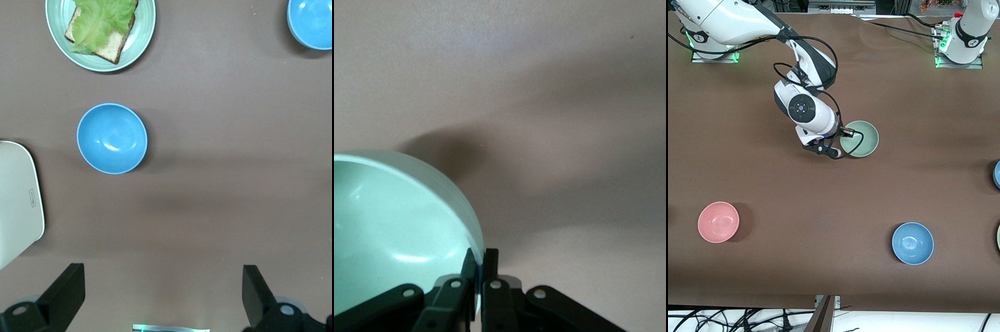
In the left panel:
The z-distance from the camera to pixel 297,270 is 0.597 m.
Measured in 3D, the distance from pixel 68,140 to pixel 287,38 is 0.480 m.
The z-distance from the camera to pixel 155,126 is 0.553 m.
The depth gap between pixel 266,42 and the farther pixel 246,256 is 0.105 m.
